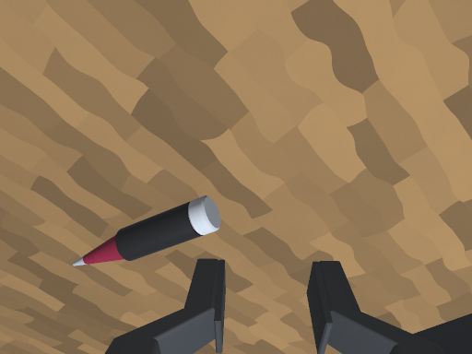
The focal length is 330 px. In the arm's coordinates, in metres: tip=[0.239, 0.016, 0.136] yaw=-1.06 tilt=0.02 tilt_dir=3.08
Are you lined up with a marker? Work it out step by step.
Marker: pixel (158, 232)
Going straight down, the gripper lands at: (262, 186)
Gap right in the picture ~ -0.052 m
Gap up in the picture ~ -0.018 m
Picture right, in the arm's axes = (cos(yaw), sin(yaw)) = (cos(-1.06), sin(-1.06)) = (0.489, -0.872)
Picture up, in the arm's axes = (-sin(yaw), cos(yaw)) = (0.872, 0.489)
Move = gap right * picture right + gap up * picture up = -0.052 * (0.489, -0.872) + (-0.018) * (0.872, 0.489) = (-0.041, 0.037) m
Target = tip + move = (0.239, 0.016) + (-0.041, 0.037) = (0.198, 0.053) m
Length of the move = sqrt((-0.041)**2 + 0.037**2) = 0.055 m
Lined up (within 0.02 m)? 0.055 >= 0.02, so no
